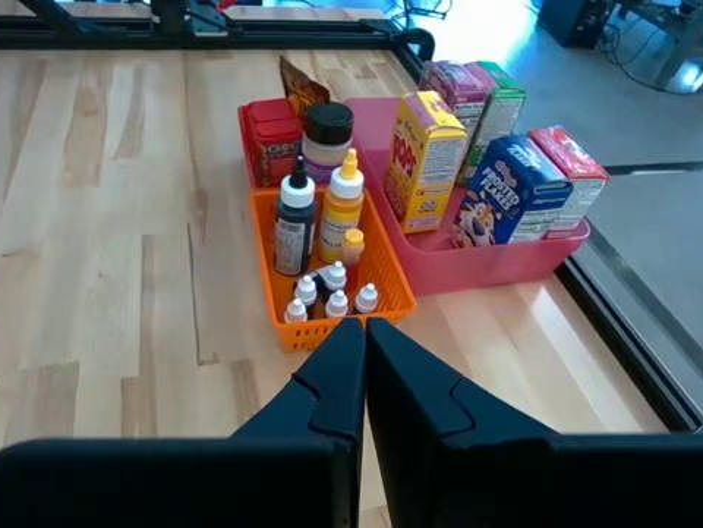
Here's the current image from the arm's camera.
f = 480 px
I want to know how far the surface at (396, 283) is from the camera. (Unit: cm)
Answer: 39.1
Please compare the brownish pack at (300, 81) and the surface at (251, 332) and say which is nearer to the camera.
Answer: surface at (251, 332)
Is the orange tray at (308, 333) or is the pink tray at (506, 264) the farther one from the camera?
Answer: pink tray
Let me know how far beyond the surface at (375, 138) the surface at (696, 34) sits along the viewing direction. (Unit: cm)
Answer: 235.5
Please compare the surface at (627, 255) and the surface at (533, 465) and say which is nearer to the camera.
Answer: surface at (533, 465)
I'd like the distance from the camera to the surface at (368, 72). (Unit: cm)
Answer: 74.9
